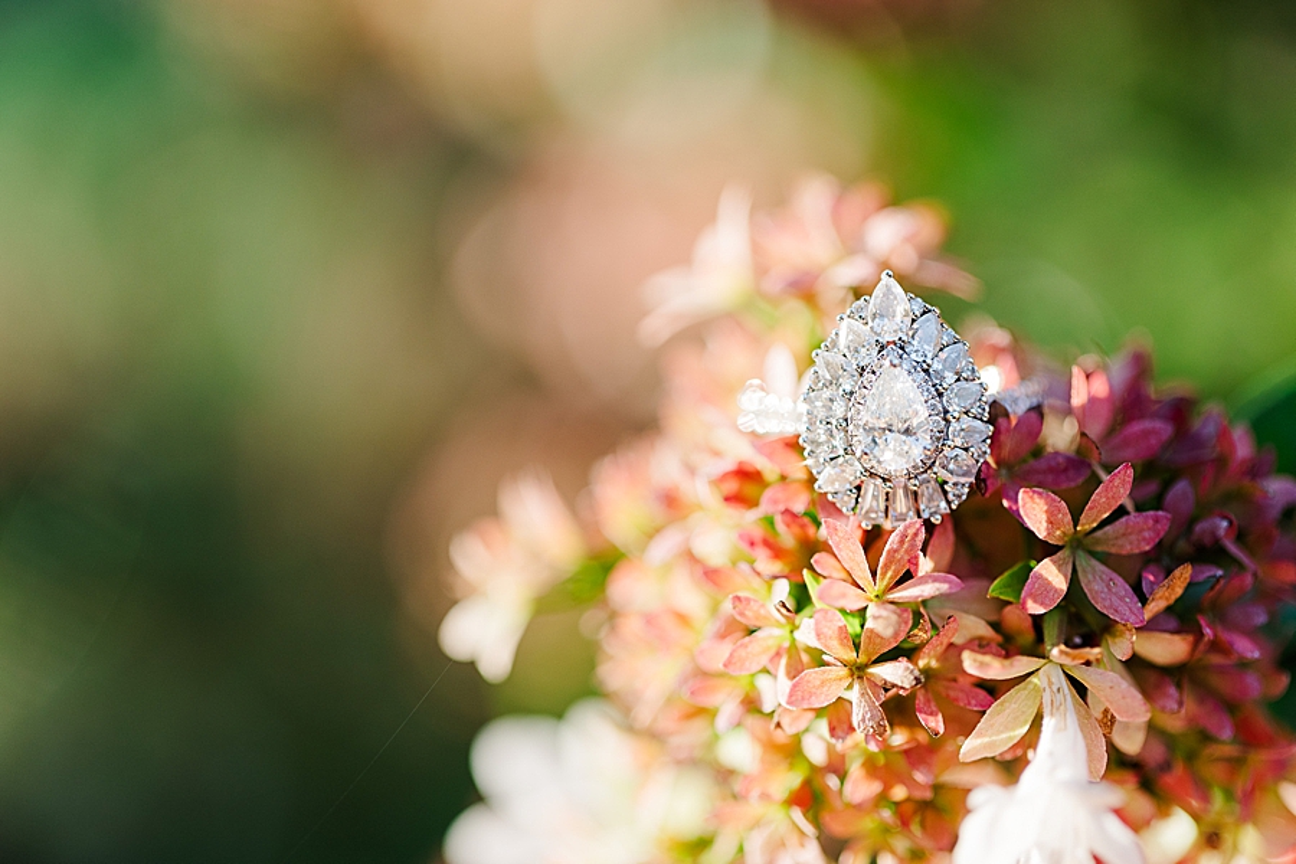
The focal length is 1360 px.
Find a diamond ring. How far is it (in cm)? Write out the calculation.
Pixel: (886, 412)
Opposite edges: (863, 300), (909, 519)
Span in the image = √((909 - 863)² + (519 - 300)²) = 224 px
Actual span ≈ 1.6 cm
Distance = focal length · actual span / span in the image = 1360 · 1.6 / 224 = 9.7 cm
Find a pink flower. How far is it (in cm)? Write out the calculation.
Pixel: (1087, 543)
Opposite edges: (1033, 614), (1132, 468)
Span in the image = √((1132 - 1033)² + (614 - 468)²) = 176 px
Actual span ≈ 1.2 cm
Distance = focal length · actual span / span in the image = 1360 · 1.2 / 176 = 9.3 cm
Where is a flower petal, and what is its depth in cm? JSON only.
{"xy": [1090, 736], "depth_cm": 9.0}
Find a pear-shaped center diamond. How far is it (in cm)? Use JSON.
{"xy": [892, 424], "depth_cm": 9.5}
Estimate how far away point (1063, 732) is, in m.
0.088
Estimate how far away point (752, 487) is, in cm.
10.0
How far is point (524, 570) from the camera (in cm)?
13.0
